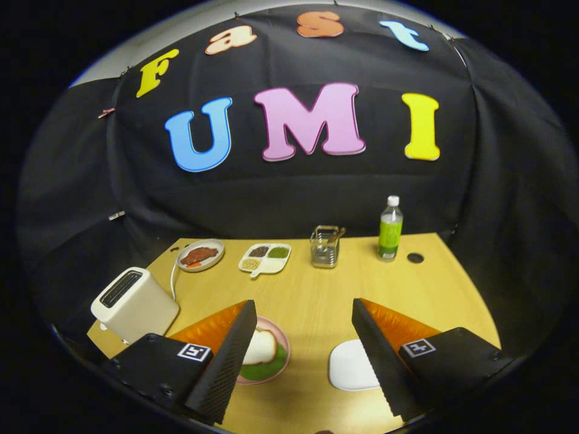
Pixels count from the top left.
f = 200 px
Depth-wise, of the bench at (x=306, y=289) and the point at (x=257, y=241), the nearer is the bench at (x=306, y=289).
The white tray at (x=350, y=365) sits 239 mm from the camera.
Between the point at (x=274, y=367) and the point at (x=327, y=178), the one that lies farther from the camera is the point at (x=327, y=178).
The point at (x=359, y=111) sits deeper in the scene than the leafy greens at (x=266, y=370), by 314 mm.
